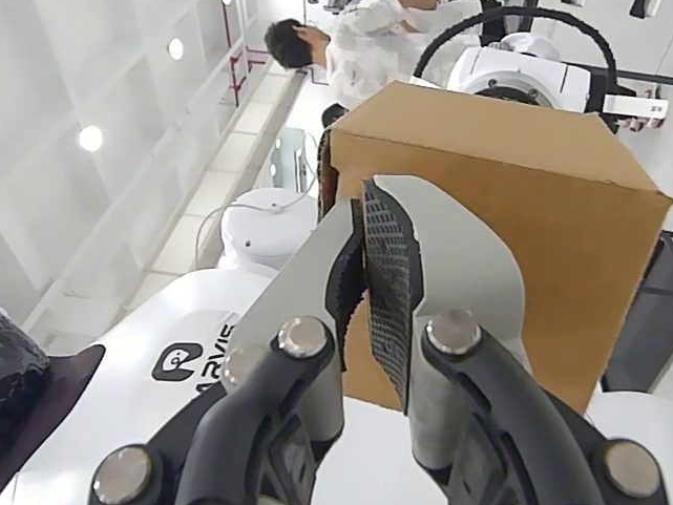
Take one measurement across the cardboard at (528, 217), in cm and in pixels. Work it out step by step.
Real span ≈ 9.7 cm
Edge pixels: (376, 95), (631, 300)
Apparent span = sqrt((631 - 376)^2 + (300 - 95)^2) = 327 px
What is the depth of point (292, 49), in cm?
203.0
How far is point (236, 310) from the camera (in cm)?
38.7
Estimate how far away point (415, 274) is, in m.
0.10
